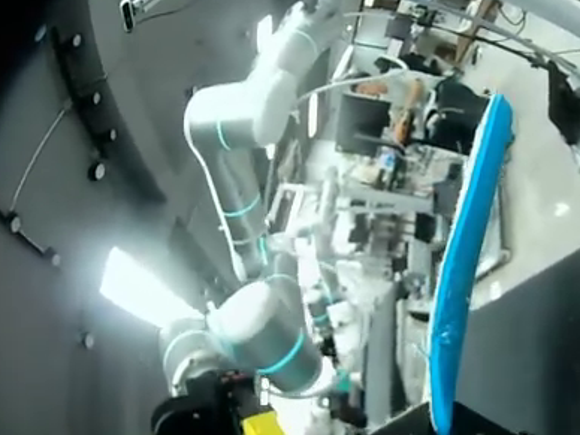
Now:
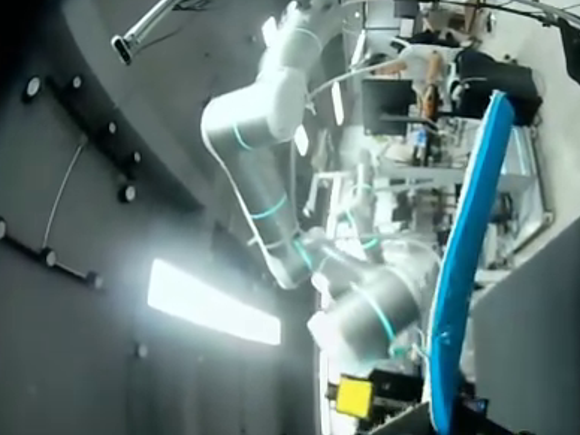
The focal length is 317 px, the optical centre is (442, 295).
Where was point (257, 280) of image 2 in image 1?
[209, 284]
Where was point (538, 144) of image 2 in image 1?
[504, 181]
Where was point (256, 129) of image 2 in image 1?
[239, 129]
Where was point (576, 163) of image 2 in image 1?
[538, 204]
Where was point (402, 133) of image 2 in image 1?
[371, 155]
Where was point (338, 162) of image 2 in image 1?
[303, 175]
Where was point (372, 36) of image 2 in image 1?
[359, 52]
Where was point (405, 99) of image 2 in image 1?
[381, 120]
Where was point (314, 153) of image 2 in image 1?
[282, 162]
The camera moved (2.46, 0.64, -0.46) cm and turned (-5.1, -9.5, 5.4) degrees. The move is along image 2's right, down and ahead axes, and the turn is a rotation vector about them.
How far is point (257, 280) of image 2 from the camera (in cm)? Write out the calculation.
In image 1: (209, 284)
Lens distortion: too large to triangulate
Depth by eye ≈ 377.2 cm
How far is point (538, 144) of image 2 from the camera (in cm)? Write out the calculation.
In image 1: (504, 181)
Lens distortion: too large to triangulate
Depth by eye ≈ 190.8 cm
